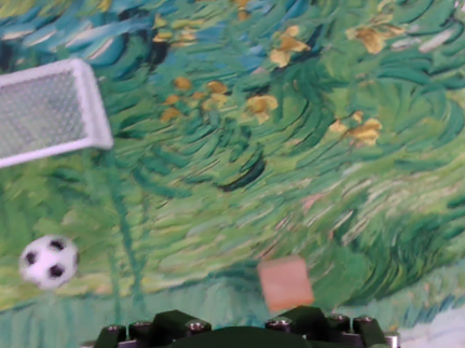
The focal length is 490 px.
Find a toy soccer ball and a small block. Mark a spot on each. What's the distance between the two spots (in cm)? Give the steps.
Toy soccer ball: pixel (49, 261), depth ≈ 31.6 cm
Small block: pixel (284, 276), depth ≈ 33.0 cm
Difference in the image plane ≈ 15.4 cm
Depth difference = 33.0 - 31.6 = 1.4 cm
Straight-line distance = sqrt(difference in the image plane^2 + depth difference^2) = sqrt(15.4^2 + 1.4^2) = 15.5 cm
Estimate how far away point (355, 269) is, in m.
0.359
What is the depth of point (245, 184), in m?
0.355
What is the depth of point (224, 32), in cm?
35.2
